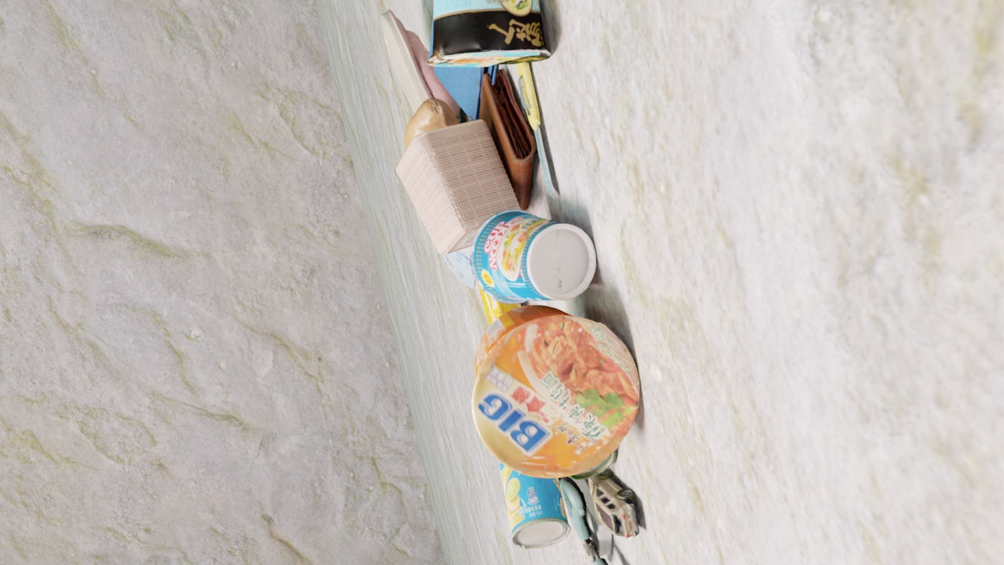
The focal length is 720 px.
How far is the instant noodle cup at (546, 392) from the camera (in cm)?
67.9
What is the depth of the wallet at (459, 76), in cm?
84.6
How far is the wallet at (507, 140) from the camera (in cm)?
78.7
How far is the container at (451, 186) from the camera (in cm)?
77.4
